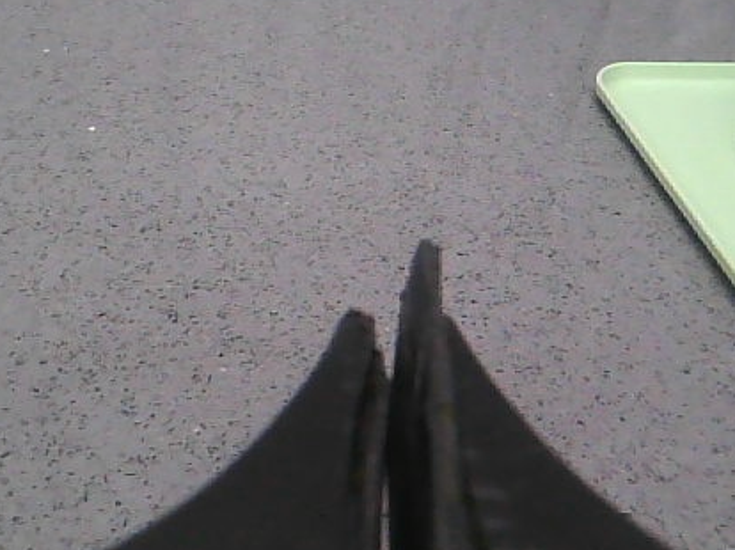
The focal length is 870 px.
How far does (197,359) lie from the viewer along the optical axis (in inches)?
13.78

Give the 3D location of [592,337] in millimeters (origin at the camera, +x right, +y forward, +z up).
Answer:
(95, 372, -27)

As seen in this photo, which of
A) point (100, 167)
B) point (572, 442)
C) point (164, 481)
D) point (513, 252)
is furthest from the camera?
point (100, 167)

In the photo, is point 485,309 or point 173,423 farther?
point 485,309

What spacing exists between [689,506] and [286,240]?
205 millimetres

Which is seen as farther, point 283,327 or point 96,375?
point 283,327

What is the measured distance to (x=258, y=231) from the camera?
0.415m

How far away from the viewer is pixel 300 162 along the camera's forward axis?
46.4 cm

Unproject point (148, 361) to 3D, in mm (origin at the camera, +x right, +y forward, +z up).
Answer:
(-84, 348, -33)

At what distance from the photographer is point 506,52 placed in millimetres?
587

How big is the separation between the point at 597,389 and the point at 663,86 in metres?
0.283

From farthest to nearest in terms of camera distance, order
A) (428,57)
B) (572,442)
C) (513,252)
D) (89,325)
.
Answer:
(428,57)
(513,252)
(89,325)
(572,442)

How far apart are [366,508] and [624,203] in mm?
396

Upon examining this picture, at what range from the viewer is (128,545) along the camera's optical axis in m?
0.068

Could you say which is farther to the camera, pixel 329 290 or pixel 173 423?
pixel 329 290

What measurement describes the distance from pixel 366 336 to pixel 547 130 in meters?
0.416

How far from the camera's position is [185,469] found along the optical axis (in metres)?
0.311

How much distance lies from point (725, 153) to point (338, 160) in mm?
224

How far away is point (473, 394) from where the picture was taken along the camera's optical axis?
9.6cm

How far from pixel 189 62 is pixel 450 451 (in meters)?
0.498

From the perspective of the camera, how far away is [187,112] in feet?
1.627

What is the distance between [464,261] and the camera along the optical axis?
0.404 metres

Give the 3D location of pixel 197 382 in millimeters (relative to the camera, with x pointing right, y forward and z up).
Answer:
(-64, 341, -40)
